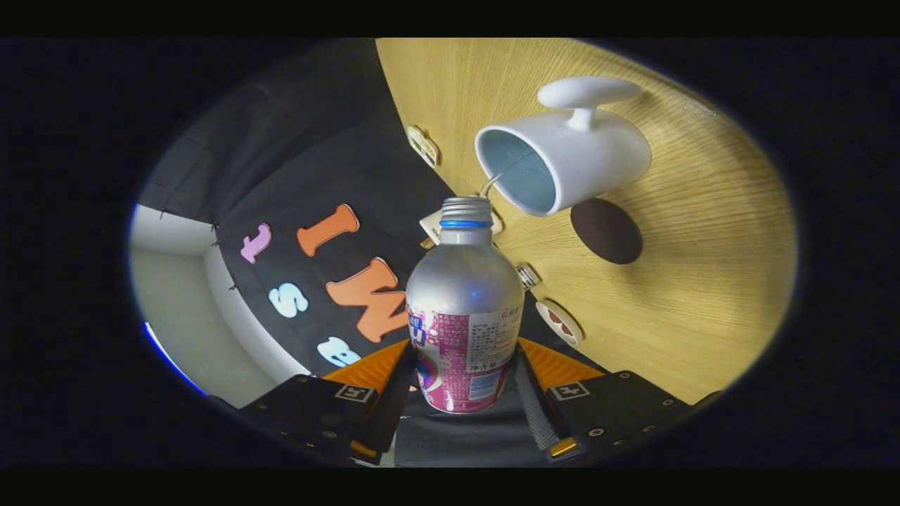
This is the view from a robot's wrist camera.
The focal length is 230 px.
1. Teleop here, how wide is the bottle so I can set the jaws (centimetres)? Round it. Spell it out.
Six centimetres
